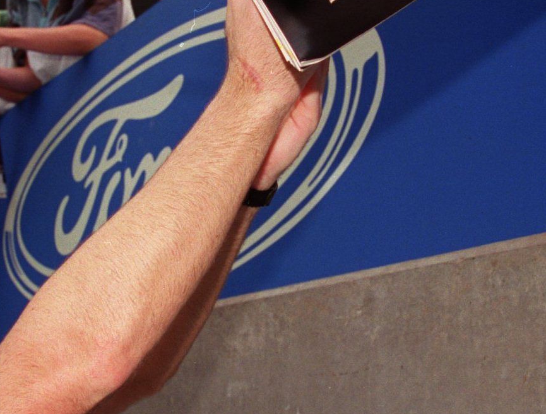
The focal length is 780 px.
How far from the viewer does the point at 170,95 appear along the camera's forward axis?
91.6 inches

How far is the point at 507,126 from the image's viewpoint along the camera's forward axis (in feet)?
4.94

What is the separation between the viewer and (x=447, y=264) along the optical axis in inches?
58.6

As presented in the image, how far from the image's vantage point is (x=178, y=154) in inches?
34.8

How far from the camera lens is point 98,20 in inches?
115

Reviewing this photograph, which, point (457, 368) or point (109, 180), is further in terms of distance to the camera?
point (109, 180)

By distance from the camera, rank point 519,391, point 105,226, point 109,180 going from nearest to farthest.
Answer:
point 105,226, point 519,391, point 109,180

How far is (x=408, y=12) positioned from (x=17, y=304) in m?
1.90

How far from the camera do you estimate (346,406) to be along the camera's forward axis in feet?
5.21

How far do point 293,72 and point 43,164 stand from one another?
7.28 feet

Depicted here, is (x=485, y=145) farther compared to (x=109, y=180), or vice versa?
(x=109, y=180)

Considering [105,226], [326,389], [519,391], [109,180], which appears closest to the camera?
[105,226]

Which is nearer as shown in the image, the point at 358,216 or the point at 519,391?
the point at 519,391

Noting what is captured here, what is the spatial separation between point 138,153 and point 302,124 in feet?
4.73

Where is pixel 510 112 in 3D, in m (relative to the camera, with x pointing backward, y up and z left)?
(-1.51, 0.17, -0.42)

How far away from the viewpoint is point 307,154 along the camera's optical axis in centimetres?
189

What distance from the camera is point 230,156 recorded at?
0.87 metres

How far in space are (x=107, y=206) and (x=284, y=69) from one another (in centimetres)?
168

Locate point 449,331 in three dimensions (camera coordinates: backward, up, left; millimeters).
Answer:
(-1451, -222, -307)

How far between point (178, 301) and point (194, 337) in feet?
1.46

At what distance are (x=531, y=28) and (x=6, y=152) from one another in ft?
7.86

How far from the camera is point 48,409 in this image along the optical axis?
75 centimetres

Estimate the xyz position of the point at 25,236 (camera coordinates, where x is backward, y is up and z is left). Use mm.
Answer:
(-2925, -113, 953)
